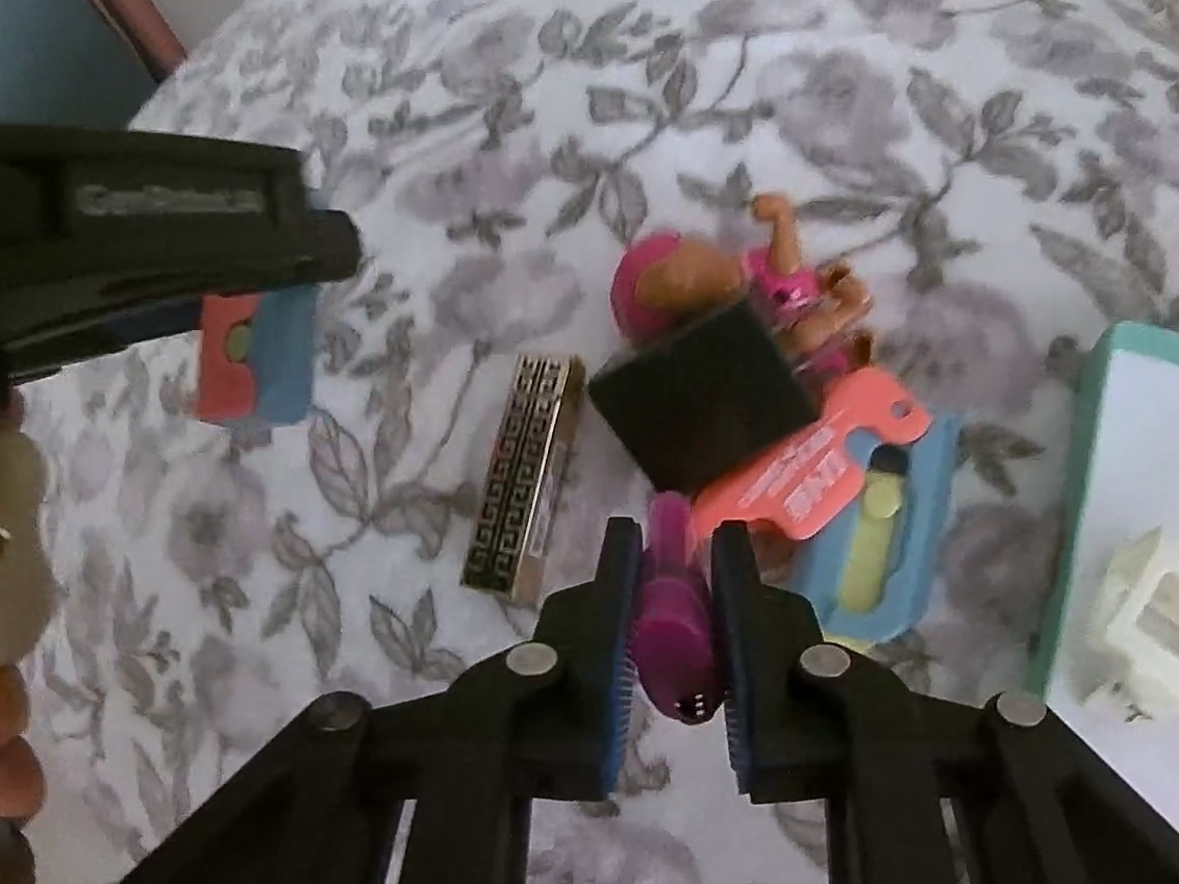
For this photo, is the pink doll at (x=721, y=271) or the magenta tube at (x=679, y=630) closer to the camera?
the magenta tube

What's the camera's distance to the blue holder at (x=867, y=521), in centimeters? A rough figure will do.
roughly 16 cm

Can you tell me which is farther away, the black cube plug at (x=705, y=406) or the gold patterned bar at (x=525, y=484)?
the gold patterned bar

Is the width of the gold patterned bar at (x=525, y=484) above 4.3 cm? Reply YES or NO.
NO

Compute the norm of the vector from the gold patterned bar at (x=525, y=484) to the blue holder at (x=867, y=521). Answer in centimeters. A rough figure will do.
roughly 10 cm

